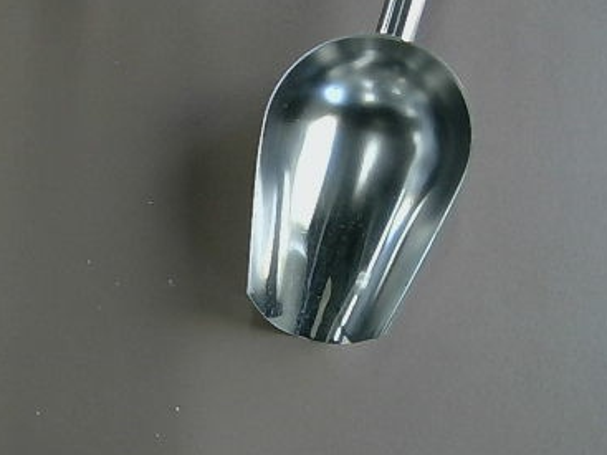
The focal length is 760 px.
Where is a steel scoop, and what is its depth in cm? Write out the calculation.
Position in the image: (363, 189)
Opposite edges: (285, 73), (467, 110)
Span in the image = √((467 − 285)² + (110 − 73)²) = 186 px
True span ≈ 8.5 cm
Depth = focal length × true span / span in the image = 760 × 8.5 / 186 = 34.7 cm
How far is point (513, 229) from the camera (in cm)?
38.4
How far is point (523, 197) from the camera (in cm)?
38.6
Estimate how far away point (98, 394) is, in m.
0.384
